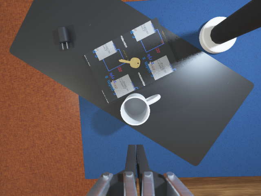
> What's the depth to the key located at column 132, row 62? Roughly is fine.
42 centimetres
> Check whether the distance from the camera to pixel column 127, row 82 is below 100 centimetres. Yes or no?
Yes
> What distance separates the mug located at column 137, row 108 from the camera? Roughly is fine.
44 centimetres
